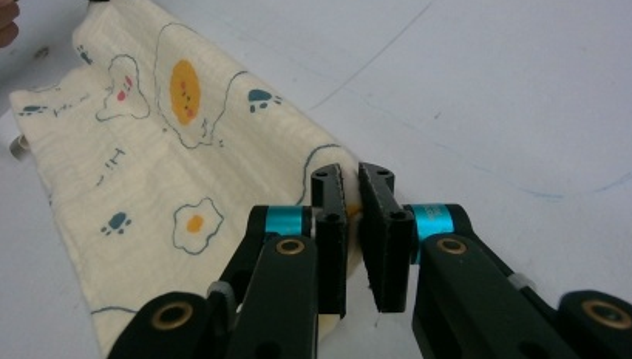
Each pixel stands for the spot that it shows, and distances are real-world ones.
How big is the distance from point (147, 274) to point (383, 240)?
131mm

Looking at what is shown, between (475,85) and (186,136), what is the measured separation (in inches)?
6.24

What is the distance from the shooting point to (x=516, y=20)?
0.588ft

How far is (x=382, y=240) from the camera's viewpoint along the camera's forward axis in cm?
7.9

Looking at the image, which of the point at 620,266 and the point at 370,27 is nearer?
the point at 620,266

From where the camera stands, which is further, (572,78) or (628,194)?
(572,78)

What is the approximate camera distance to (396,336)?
121 mm

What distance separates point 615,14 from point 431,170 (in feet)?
0.402

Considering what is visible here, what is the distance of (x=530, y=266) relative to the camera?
4.73 inches

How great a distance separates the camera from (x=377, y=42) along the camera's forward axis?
20.1cm

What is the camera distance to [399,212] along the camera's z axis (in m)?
0.079

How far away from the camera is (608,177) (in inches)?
5.04

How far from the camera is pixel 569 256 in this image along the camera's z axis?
11.8 cm

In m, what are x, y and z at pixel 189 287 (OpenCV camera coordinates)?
(-0.055, 0.047, 0.146)

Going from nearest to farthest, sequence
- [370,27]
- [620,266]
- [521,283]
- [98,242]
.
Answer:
[521,283] < [620,266] < [98,242] < [370,27]

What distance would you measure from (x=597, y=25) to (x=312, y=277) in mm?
196

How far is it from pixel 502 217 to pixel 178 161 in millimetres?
167

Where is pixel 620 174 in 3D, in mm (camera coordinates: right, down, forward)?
(116, -2, 127)

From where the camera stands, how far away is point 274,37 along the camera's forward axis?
0.232m

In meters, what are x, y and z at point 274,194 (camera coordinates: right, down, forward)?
(-0.018, 0.006, 0.147)

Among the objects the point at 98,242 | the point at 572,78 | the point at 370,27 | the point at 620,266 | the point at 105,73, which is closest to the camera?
the point at 620,266

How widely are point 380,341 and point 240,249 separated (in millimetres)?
74

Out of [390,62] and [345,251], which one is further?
[390,62]
